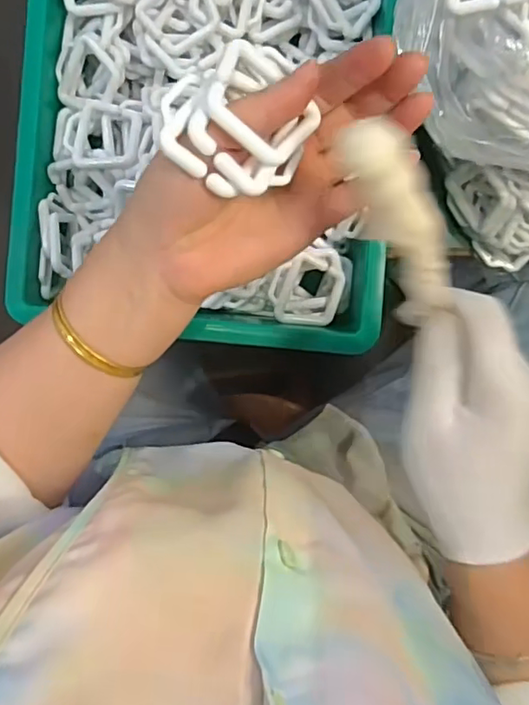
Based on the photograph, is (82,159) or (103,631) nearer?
(103,631)

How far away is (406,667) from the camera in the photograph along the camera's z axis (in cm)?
24.5

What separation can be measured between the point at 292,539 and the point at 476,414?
4.07 inches

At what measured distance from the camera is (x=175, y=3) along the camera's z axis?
1.254 ft

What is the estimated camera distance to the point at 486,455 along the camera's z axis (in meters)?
0.274

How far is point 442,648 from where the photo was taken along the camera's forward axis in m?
0.259

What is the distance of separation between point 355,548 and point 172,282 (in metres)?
0.155

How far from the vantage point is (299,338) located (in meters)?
0.411

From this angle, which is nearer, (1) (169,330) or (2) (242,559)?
(2) (242,559)

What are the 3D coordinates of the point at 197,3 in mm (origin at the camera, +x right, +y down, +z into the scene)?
(-47, -246, 377)

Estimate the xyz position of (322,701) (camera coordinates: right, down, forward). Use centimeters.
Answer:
(2.0, 12.8, 22.7)

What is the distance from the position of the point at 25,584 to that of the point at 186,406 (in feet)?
1.265

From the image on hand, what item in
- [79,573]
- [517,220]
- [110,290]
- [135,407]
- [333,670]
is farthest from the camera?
[135,407]

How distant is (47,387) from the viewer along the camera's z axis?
0.296 metres

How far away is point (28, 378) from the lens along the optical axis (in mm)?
292

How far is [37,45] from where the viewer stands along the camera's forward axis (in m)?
0.377

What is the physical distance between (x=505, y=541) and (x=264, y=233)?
0.623ft

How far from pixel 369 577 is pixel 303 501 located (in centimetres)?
4.9

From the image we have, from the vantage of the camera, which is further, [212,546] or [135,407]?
[135,407]

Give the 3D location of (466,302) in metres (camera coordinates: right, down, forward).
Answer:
(0.096, -0.026, 0.283)

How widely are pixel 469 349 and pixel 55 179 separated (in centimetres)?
31.4

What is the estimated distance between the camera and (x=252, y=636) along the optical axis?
0.231 m

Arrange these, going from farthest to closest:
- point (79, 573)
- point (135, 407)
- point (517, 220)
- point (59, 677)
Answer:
point (135, 407) → point (517, 220) → point (79, 573) → point (59, 677)
